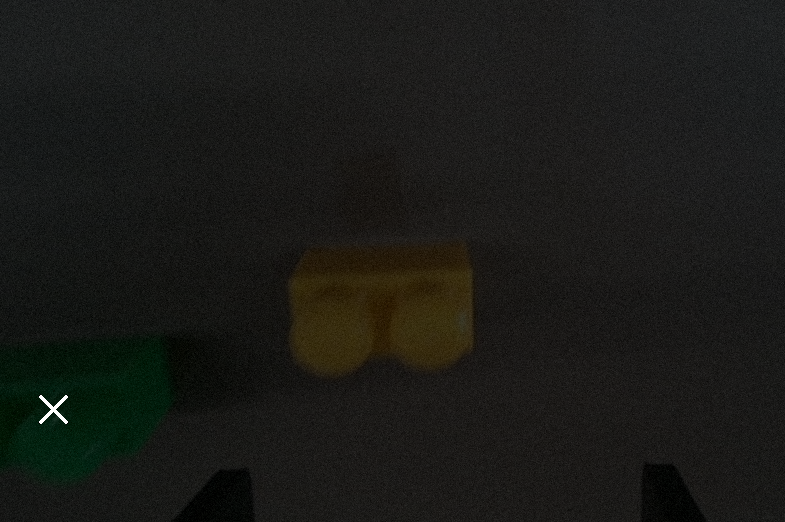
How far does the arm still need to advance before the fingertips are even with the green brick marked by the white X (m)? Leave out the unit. 0.06
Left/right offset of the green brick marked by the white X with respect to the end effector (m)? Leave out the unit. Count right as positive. -0.14
